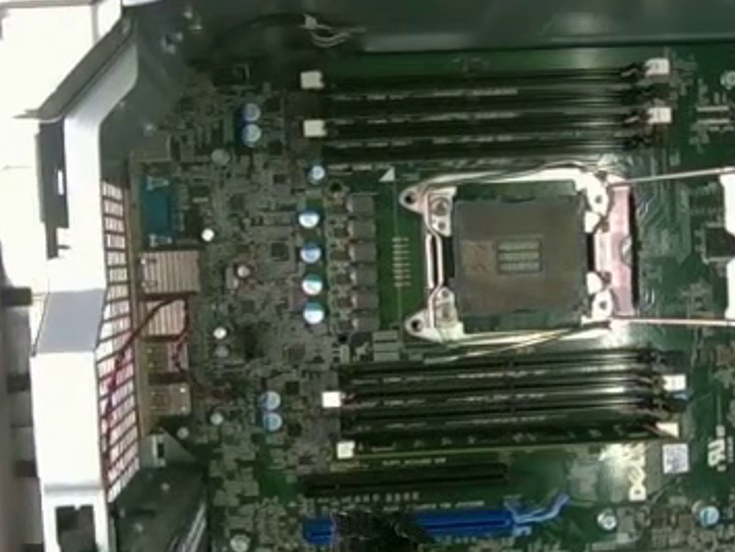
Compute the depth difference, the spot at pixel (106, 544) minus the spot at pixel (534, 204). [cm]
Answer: That's about -15.4cm.
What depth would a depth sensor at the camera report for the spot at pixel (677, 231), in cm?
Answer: The depth is 36.8cm.
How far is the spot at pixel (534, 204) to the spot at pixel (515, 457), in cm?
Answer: The distance is about 11.2cm.
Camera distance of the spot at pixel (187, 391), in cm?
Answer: It's roughly 34.2cm from the lens.
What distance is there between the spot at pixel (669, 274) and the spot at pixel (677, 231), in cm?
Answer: 2.0cm
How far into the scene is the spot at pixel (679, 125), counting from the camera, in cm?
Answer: The spot at pixel (679, 125) sits about 36.8cm away.
